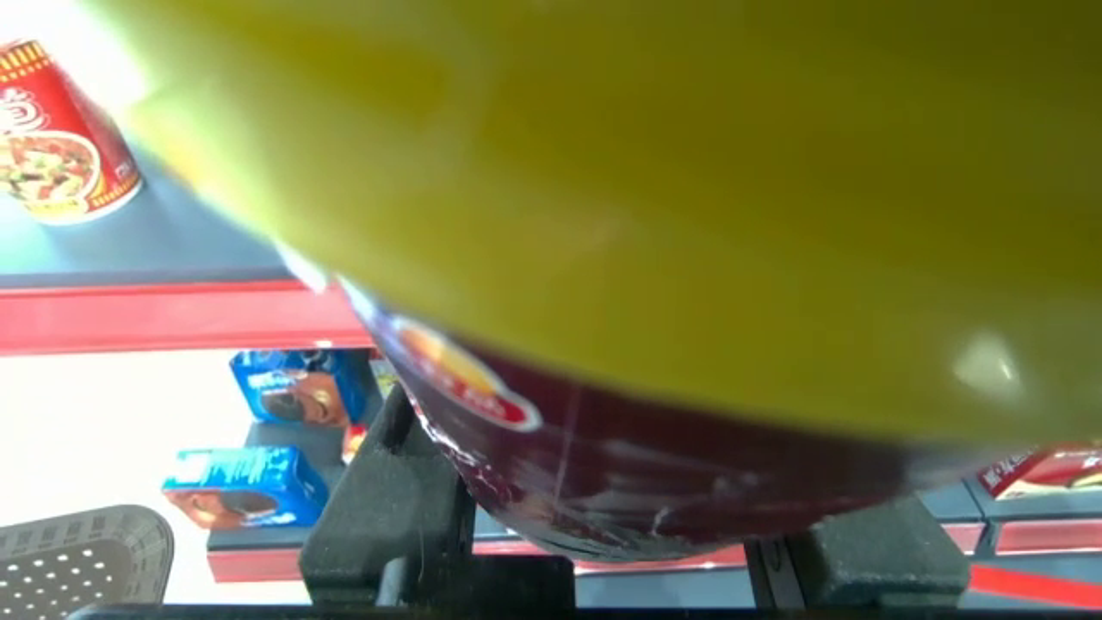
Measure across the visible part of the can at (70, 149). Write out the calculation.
Real span ≈ 7.9 cm
Edges: (70, 78), (70, 223)
Apparent span = 223 − 78 = 145 px
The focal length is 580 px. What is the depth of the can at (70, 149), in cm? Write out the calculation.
Depth = focal length × real span / apparent span = 580 × 7.9 / 145 = 31.6 cm
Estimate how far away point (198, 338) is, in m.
0.314
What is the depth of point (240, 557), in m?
0.592
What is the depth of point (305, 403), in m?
0.628
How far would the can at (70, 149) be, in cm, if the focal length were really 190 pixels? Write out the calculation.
Depth = focal length × real span / apparent span = 190 × 7.9 / 145 = 10.4 cm
